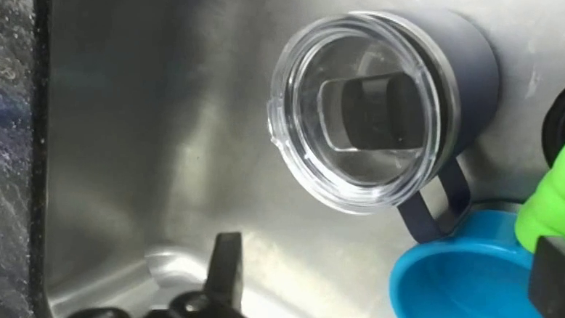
range the lid at [360, 114] to the blue cup at [473, 294] (cm): 17
the point at [228, 102] / the point at [370, 311] distance (cm): 19
the point at [302, 133] z-depth (cm): 27
closer to camera (the blue cup at [473, 294] vs the point at [236, 17]): blue cup at [473, 294]
the lid at [360, 114] depth from viewpoint (cm): 24
distance from camera to the point at [370, 311] (cm): 40
camera depth of the point at [455, 38] (cm): 26
3D distance between the point at [455, 38] and the point at [252, 72] (cm): 17
